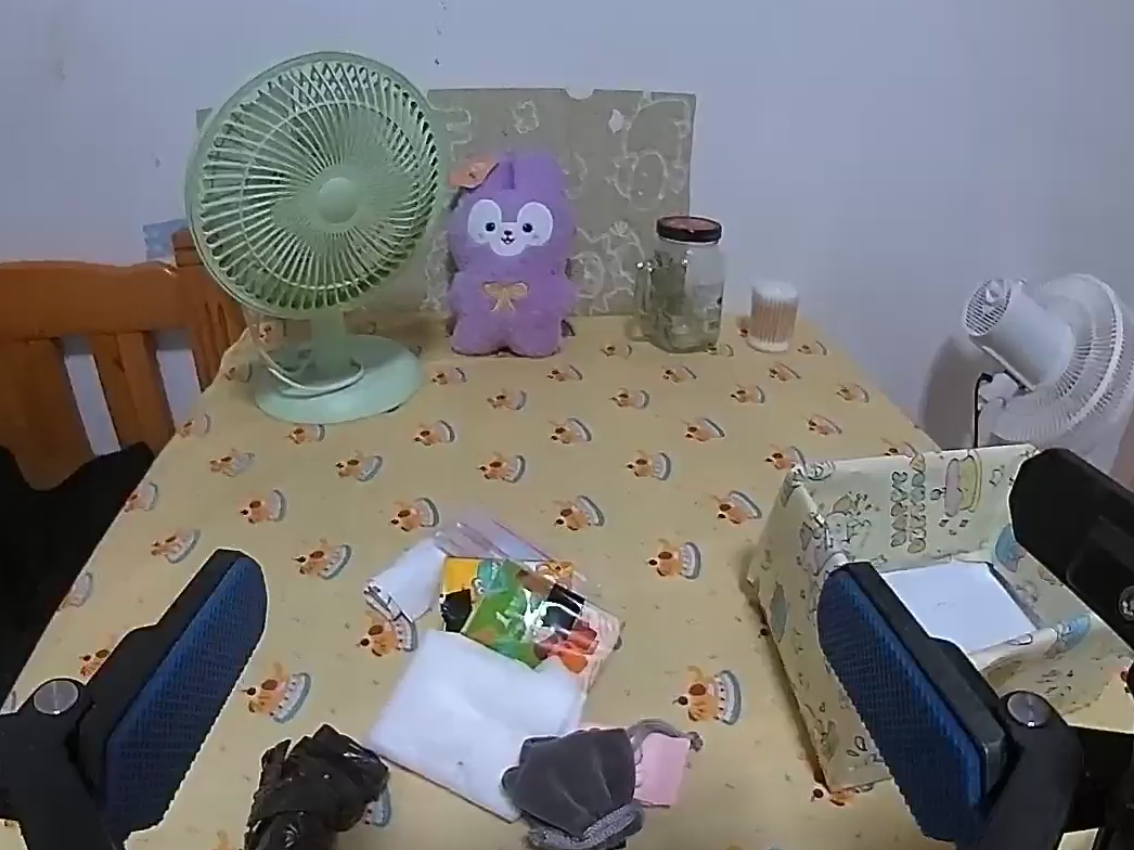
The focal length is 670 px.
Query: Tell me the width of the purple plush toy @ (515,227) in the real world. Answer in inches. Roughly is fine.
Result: 5 inches.
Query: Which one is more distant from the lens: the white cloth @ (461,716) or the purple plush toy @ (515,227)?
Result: The purple plush toy.
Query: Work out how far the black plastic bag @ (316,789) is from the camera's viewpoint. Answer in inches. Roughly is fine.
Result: 9 inches.
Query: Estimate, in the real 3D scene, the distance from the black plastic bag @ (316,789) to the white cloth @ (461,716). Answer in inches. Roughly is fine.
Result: 3 inches.
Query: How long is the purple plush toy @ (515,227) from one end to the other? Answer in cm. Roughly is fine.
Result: 23 centimetres.
